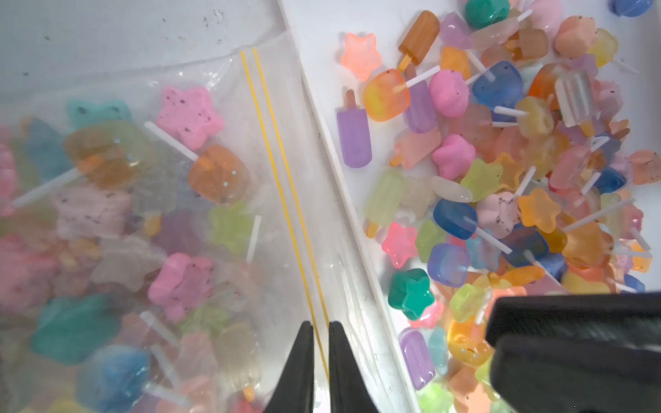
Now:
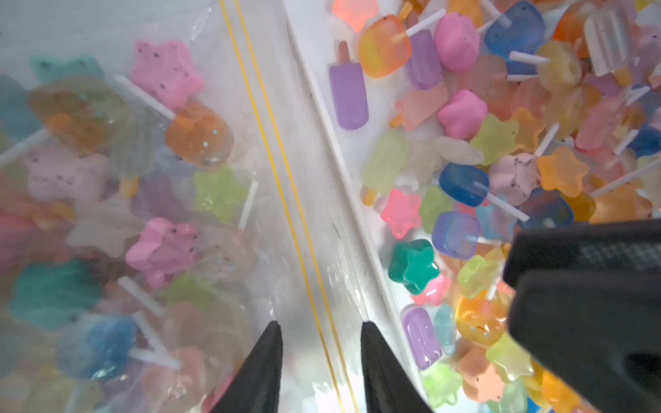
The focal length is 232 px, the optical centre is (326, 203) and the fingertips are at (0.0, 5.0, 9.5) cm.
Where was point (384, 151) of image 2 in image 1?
[385, 188]
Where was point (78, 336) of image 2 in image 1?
[95, 369]
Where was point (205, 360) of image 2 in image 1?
[216, 388]
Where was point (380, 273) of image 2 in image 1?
[381, 299]
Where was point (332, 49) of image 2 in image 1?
[340, 95]
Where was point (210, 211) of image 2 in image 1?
[224, 245]
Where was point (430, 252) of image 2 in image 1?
[426, 281]
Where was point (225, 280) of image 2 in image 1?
[236, 313]
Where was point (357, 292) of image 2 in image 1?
[358, 317]
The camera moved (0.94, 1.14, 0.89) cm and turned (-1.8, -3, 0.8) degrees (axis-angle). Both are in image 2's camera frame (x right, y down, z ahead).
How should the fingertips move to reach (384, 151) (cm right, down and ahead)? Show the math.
Match in image 1: (385, 188)
Lens distortion: small, but non-square pixels can throw off triangulation
Depth ≈ 11.1 cm
Right of the camera ≈ 2.8 cm
Down from the camera ≈ -2.3 cm
From the fingertips = (right, down, depth) - fingertips = (2.8, -2.3, 11.1) - (0.0, 5.0, 9.5) = (2.8, -7.3, 1.6) cm
Between the fingers? no
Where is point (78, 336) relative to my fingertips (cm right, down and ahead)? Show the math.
Match in image 1: (95, 369)
Lens distortion: small
With the camera's turn undone = (95, 369) rotated by (1.8, 3, -0.8) degrees = (125, 354)
Disparity in x = 125 - 78 = 47 px
Pixels from centre = 125 - 326 = -201 px
Depth = (focal length * move right - pixels from centre * move ahead) / disparity = (232 * 0.94 - (-201) * 0.89) / 47 = (218.08 - (-178.89)) / 47 = 396.97 / 47 = 8.4 cm
Right of the camera ≈ -8.9 cm
Down from the camera ≈ 4.6 cm
From the fingertips = (right, down, depth) - fingertips = (-8.9, 4.6, 8.4) - (0.0, 5.0, 9.5) = (-8.9, -0.4, -1.1) cm
Between the fingers? no
